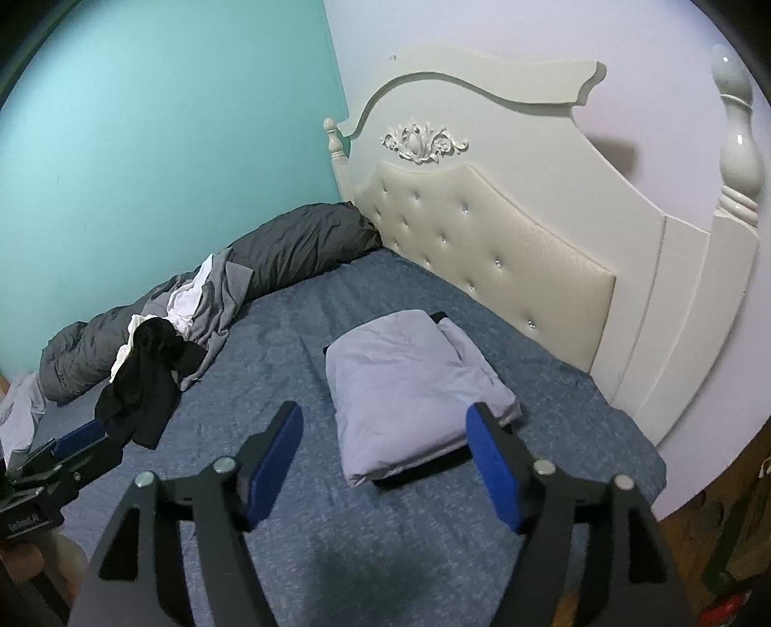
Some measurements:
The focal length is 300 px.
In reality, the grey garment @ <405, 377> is 26.2 centimetres wide.
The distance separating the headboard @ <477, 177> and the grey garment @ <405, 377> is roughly 41.2 centimetres.
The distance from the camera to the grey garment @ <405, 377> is 47.1 centimetres.
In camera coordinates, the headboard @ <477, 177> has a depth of 51.4 centimetres.
